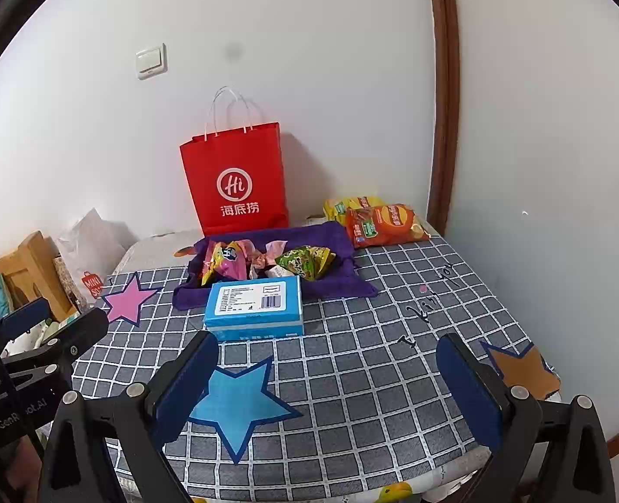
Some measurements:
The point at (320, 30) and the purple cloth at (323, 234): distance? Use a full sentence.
The actual distance between the point at (320, 30) and the purple cloth at (323, 234) is close to 53.2 cm.
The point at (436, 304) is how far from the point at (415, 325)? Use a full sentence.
A string stretched from the point at (415, 325) to the point at (436, 304) would measure 6.8 cm.
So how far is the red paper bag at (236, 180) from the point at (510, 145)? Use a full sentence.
From the red paper bag at (236, 180) to the point at (510, 145) it is 63.3 cm.
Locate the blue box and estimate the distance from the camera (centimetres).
(255, 302), 40.2 cm
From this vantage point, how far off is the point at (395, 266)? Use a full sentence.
The distance between the lens and the point at (395, 266) is 53.5 cm.
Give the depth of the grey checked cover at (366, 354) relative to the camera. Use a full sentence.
The depth of the grey checked cover at (366, 354) is 36.9 cm.
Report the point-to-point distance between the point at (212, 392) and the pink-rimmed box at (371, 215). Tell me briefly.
The camera can't see the pink-rimmed box from here.
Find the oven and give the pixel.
I don't see the oven anywhere in the frame.
